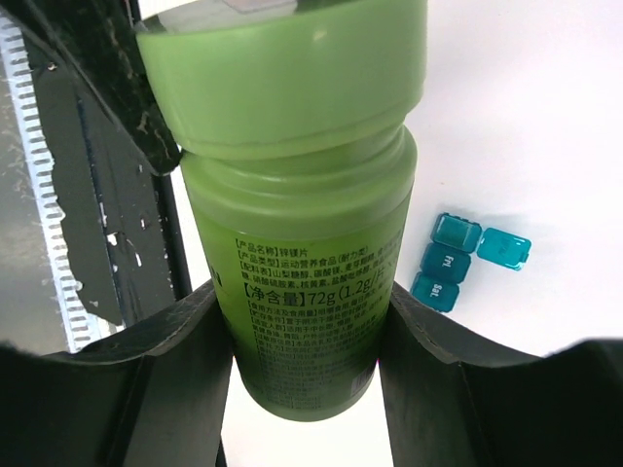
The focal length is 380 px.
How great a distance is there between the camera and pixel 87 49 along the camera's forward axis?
5.3cm

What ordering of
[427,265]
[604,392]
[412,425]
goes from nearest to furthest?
[604,392], [412,425], [427,265]

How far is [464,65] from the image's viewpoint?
33.8cm

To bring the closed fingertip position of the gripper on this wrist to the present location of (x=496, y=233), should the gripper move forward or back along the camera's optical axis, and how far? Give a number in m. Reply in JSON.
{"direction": "forward", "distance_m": 0.176}

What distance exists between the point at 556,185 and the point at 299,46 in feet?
1.208

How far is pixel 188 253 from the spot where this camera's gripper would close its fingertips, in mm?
262

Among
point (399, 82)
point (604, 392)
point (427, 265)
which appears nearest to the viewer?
point (604, 392)

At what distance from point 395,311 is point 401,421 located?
28 mm

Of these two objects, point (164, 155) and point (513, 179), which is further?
point (513, 179)

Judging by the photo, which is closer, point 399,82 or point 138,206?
point 399,82

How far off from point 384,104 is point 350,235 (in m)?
0.025

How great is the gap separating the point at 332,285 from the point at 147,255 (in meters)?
0.350

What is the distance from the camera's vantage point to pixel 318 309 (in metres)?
0.085

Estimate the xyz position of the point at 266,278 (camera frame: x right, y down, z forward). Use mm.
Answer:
(-10, 10, 80)

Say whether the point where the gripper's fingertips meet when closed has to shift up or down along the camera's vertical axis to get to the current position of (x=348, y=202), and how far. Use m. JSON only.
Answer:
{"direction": "up", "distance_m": 0.023}

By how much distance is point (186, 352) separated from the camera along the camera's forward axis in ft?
0.279

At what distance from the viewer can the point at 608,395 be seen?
0.034 meters

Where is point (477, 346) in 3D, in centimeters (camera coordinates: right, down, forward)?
(3.3, 2.3, 7.6)

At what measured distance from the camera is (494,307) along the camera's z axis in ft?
1.187

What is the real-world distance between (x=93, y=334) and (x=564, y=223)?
1.569ft

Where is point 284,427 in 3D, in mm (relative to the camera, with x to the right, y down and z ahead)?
(-29, 203, 395)

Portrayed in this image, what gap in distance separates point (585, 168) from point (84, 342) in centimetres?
52.2

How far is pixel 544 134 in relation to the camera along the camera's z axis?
1.114ft

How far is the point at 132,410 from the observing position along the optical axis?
6.1 centimetres

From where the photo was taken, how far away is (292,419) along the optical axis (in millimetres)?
120

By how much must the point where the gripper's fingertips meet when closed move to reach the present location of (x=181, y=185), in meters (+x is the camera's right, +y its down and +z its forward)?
(-0.126, -0.065, 0.225)
